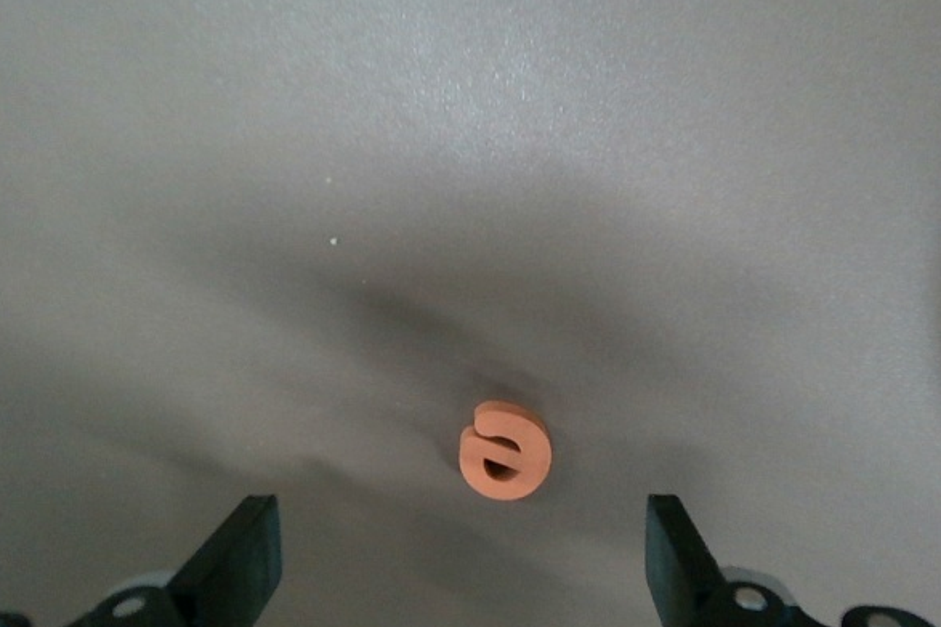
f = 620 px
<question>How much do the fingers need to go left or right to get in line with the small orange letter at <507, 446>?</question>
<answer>Should be 1.1 centimeters to the right.</answer>
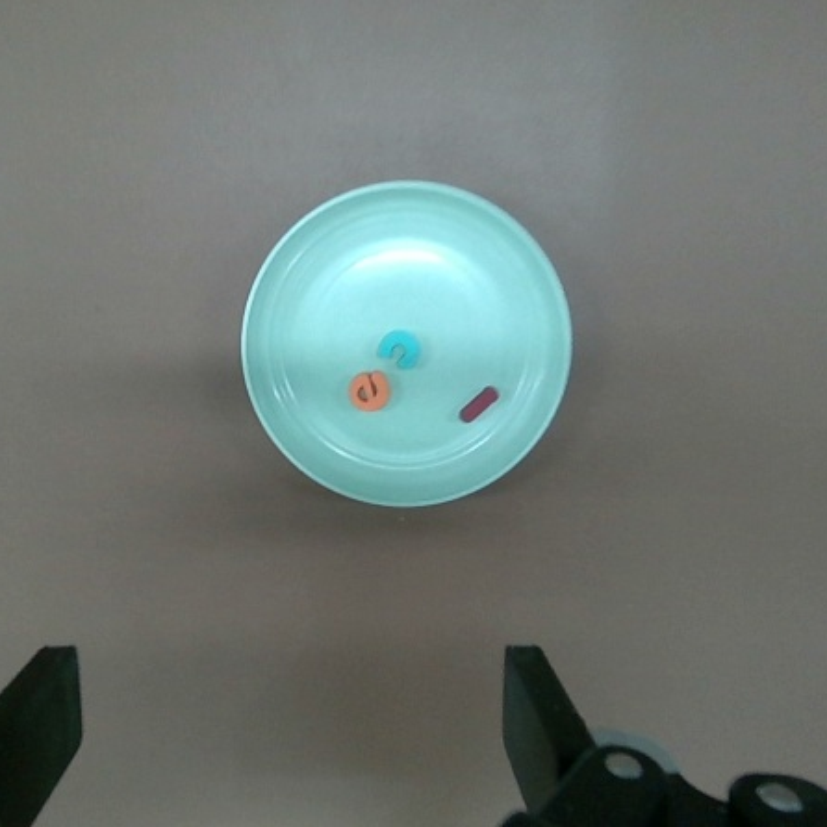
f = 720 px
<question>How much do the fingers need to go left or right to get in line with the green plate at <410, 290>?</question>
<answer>Should be 5.4 centimeters to the right.</answer>
